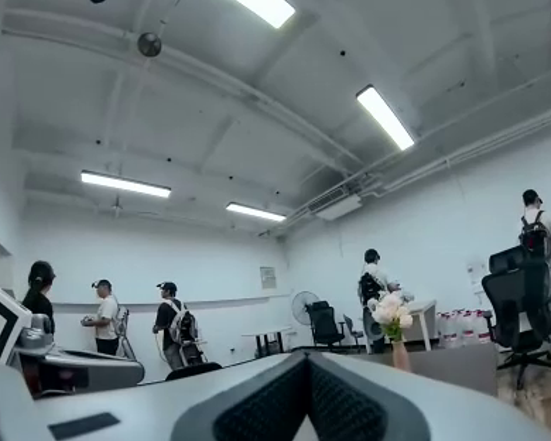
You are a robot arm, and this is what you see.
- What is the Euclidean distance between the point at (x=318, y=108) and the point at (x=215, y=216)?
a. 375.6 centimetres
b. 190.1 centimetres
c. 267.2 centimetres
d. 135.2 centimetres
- c
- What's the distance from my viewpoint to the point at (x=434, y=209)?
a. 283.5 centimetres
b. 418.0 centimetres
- a
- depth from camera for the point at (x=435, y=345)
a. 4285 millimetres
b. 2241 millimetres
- b
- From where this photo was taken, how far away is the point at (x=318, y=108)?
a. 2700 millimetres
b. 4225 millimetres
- a
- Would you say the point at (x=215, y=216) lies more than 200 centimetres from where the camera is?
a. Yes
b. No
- a
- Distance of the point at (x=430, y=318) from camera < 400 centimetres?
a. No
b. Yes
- b
